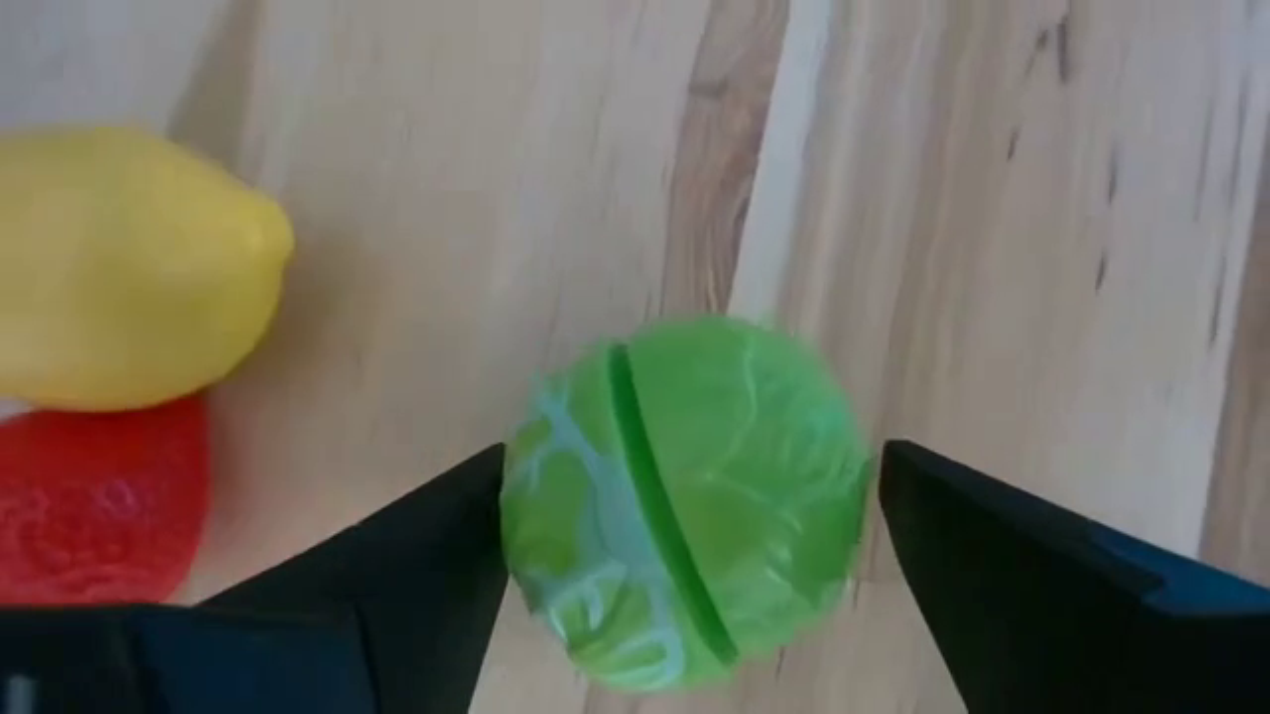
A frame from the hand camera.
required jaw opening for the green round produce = 52 millimetres.
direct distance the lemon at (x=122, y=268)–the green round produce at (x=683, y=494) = 82 millimetres.
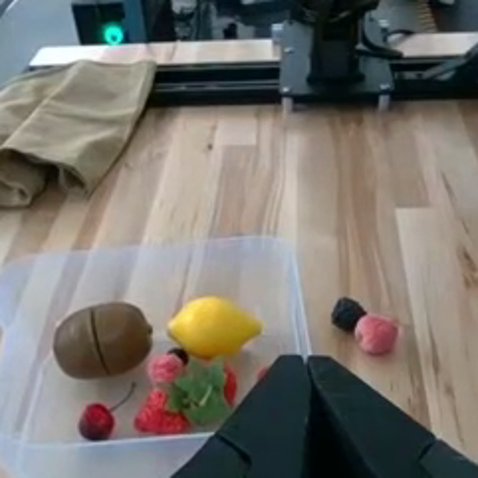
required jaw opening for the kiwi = 65 millimetres.
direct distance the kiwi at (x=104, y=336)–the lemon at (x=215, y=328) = 74 millimetres.
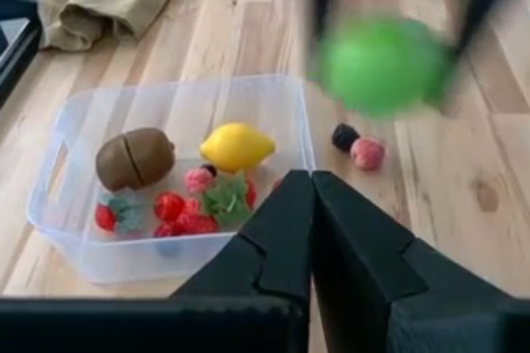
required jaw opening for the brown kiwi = 67 millimetres.
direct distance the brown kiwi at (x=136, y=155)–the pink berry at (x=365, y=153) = 197 millimetres.
